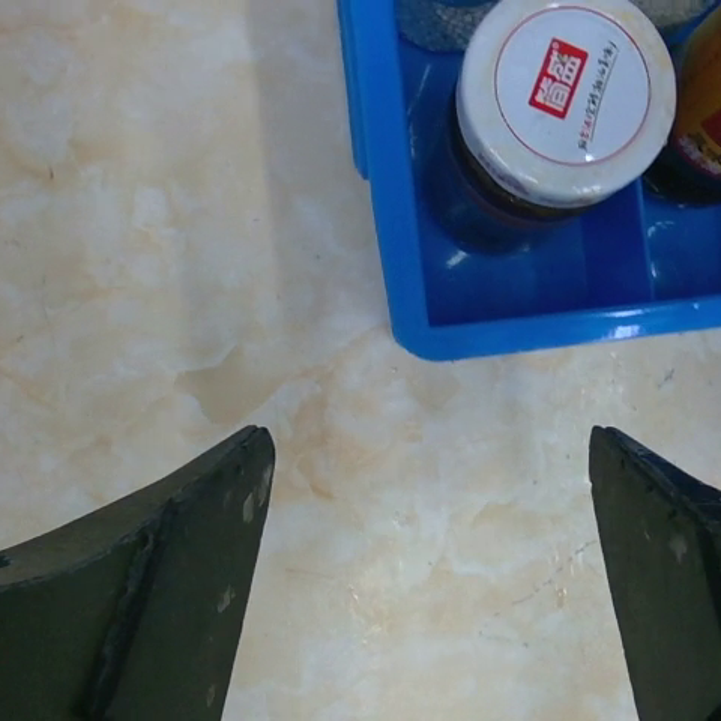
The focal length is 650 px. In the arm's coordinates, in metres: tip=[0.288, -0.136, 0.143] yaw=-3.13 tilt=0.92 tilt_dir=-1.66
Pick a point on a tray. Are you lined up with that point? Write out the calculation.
Tray: pixel (685, 269)
Going straight down, the gripper lands at: (390, 418)
Gap right in the picture ~ 0.129 m
Gap up in the picture ~ 0.065 m
Picture right, in the arm's axes = (cos(yaw), sin(yaw)) = (cos(-3.13), sin(-3.13)) = (-1.000, -0.012)
Picture up, in the arm's axes = (-sin(yaw), cos(yaw)) = (0.012, -1.000)
Move = gap right * picture right + gap up * picture up = 0.129 * (-1.000, -0.012) + 0.065 * (0.012, -1.000) = (-0.128, -0.067) m
Goal = tip + move = (0.288, -0.136) + (-0.128, -0.067) = (0.160, -0.203) m
Length of the move = sqrt((-0.128)**2 + (-0.067)**2) = 0.144 m
Lined up (within 0.02 m)? 0.144 >= 0.02, so no
